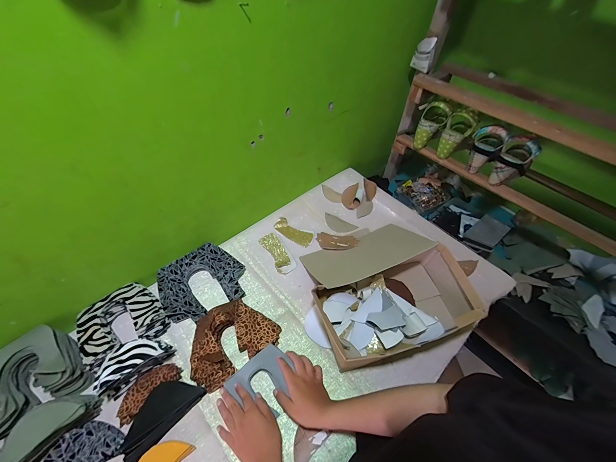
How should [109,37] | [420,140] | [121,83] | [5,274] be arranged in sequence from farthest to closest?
[420,140] → [5,274] → [121,83] → [109,37]

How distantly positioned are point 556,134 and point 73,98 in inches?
38.39

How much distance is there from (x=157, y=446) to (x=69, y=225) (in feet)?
1.401

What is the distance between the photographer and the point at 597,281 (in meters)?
0.873

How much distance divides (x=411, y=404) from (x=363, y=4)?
2.691 ft

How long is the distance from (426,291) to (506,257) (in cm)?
44.3

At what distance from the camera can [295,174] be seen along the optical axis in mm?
814

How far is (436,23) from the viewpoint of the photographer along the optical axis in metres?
0.747

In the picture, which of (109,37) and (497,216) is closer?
(109,37)

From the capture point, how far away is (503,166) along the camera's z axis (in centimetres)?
72.9

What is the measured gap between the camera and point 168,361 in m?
0.553

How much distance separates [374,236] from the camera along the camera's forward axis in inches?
29.65

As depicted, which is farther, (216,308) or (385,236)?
(385,236)

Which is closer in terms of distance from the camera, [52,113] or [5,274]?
[52,113]

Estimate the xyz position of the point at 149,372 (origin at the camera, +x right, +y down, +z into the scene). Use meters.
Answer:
(-0.325, 0.289, 0.530)

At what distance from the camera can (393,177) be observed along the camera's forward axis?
114.5 cm

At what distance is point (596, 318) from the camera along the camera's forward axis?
0.780 meters

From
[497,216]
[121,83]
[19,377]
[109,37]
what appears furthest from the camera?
[497,216]

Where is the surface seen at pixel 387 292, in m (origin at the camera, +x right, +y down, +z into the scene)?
(0.205, 0.157, 0.666)

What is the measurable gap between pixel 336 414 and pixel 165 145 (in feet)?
1.862

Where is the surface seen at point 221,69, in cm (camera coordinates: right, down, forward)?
(-15.5, -29.1, 46.5)

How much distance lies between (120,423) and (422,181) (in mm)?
1147

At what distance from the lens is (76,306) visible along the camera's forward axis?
564mm
